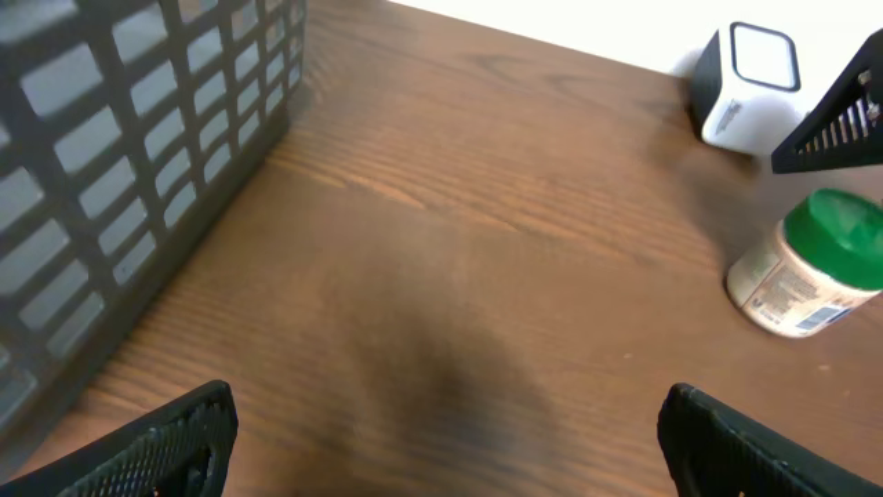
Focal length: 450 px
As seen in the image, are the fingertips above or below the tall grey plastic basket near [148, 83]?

below

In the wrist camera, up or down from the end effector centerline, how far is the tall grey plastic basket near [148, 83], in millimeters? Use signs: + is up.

55

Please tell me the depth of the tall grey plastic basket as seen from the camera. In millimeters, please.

167

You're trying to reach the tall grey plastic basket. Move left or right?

left

